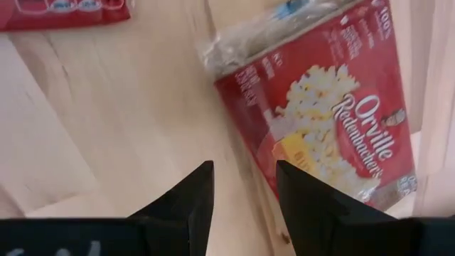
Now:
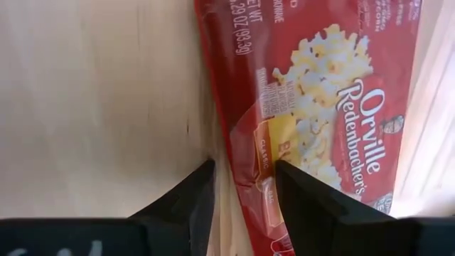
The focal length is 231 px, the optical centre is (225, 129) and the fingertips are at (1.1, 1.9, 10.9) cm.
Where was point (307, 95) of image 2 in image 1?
[305, 117]
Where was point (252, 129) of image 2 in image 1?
[271, 150]
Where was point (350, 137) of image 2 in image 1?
[354, 136]
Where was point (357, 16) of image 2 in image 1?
[332, 54]
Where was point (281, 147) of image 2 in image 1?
[296, 156]
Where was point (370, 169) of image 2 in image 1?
[382, 156]
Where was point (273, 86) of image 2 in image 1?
[278, 118]
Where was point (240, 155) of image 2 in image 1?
[268, 169]
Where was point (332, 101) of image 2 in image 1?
[328, 115]
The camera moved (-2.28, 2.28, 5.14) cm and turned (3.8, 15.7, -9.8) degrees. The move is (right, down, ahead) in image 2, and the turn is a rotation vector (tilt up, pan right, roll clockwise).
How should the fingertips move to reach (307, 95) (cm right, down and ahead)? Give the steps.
Same point in image 1: (305, 117)
Lens distortion: small
With the camera's turn undone = (305, 117) rotated by (-3.8, -15.7, 9.8) degrees = (239, 140)
Disparity in x = 239 - 307 = -68 px
Pixels from centre = 239 - 225 = 14 px
Depth = (focal length × move right - pixels from centre × move ahead) / disparity = (231 × (-2.28) - 14 × 5.14) / (-68) = (-526.68 - 71.96) / (-68) = -598.64 / (-68) = 8.8 cm
Right of the camera = (x - centre x) × depth / focal length = (307 - 225) × 8.8 / 231 = 3.1 cm
Down from the camera = (y - centre y) × depth / focal length = (95 - 129) × 8.8 / 231 = -1.3 cm
From the fingertips = (right, down, depth) - fingertips = (3.1, -1.3, 8.8) - (1.1, 1.9, 10.9) = (2.0, -3.2, -2.1) cm
Is that point where the fingertips would close? no
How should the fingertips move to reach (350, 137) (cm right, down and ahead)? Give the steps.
Same point in image 1: (354, 136)
Lens distortion: small
With the camera's turn undone = (354, 136) rotated by (-3.8, -15.7, 9.8) degrees = (277, 165)
Disparity in x = 277 - 350 = -73 px
Pixels from centre = 277 - 225 = 52 px
Depth = (focal length × move right - pixels from centre × move ahead) / disparity = (231 × (-2.28) - 52 × 5.14) / (-73) = (-526.68 - 267.28) / (-73) = -793.96 / (-73) = 10.9 cm
Right of the camera = (x - centre x) × depth / focal length = (350 - 225) × 10.9 / 231 = 5.9 cm
Down from the camera = (y - centre y) × depth / focal length = (137 - 129) × 10.9 / 231 = 0.4 cm
From the fingertips = (right, down, depth) - fingertips = (5.9, 0.4, 10.9) - (1.1, 1.9, 10.9) = (4.8, -1.5, 0.0) cm
Is that point where the fingertips would close? maybe
